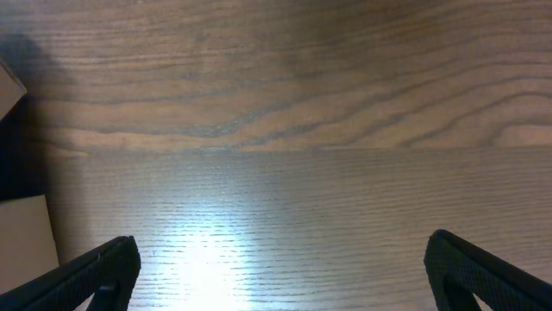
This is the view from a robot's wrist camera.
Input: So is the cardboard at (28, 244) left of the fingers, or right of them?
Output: Left.
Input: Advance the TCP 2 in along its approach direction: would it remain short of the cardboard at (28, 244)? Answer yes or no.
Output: Yes.
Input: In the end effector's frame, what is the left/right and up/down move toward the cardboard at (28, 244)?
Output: Left: 8.2 in, down: 3.8 in.
